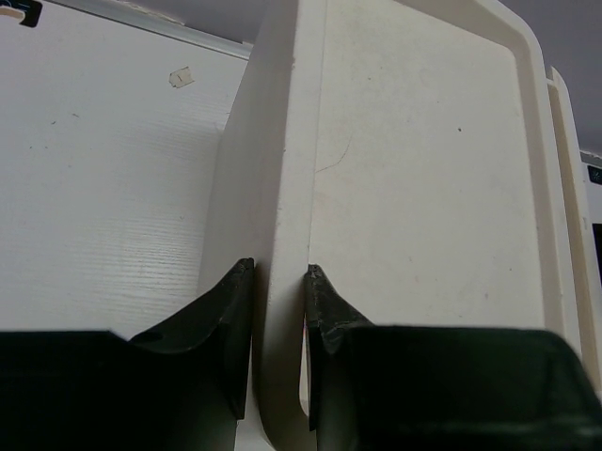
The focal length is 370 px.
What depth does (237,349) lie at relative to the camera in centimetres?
10.4

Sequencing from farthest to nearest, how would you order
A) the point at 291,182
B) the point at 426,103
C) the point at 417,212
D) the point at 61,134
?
the point at 61,134 > the point at 426,103 > the point at 417,212 > the point at 291,182

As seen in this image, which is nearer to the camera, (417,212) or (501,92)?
(417,212)

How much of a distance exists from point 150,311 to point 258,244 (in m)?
0.264

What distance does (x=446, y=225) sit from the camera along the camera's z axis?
0.202 meters

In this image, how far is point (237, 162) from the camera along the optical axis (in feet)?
0.768

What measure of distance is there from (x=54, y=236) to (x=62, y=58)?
0.196m

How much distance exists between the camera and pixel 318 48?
0.527 feet

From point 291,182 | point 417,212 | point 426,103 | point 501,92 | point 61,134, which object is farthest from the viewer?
point 61,134

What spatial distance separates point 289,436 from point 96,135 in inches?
14.90

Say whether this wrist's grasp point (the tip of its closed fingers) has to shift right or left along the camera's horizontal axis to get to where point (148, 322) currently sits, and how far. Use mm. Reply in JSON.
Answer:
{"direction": "left", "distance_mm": 138}

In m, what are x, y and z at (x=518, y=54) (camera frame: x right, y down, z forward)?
(0.159, -0.124, 0.259)

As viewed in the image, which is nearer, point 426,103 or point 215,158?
point 426,103

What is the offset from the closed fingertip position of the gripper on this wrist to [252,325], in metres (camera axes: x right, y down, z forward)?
(-0.010, 0.018, -0.017)

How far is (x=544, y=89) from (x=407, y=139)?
0.123 meters

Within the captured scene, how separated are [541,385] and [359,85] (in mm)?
196

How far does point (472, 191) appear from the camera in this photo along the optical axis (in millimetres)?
215

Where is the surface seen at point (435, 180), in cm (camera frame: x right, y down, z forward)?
(7.9, -2.7, 20.7)

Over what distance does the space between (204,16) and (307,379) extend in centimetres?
47.6

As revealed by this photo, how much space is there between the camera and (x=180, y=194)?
401mm

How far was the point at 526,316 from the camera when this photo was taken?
8.15 inches

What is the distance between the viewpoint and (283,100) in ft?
0.507

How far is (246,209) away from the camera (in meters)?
0.179

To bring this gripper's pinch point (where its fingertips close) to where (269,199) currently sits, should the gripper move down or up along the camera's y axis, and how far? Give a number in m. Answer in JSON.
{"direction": "up", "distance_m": 0.028}

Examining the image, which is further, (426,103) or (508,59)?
(508,59)

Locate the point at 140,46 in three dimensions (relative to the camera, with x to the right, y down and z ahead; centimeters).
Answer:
(-17.9, -21.3, 42.6)

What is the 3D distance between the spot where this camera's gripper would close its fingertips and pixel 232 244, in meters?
0.054
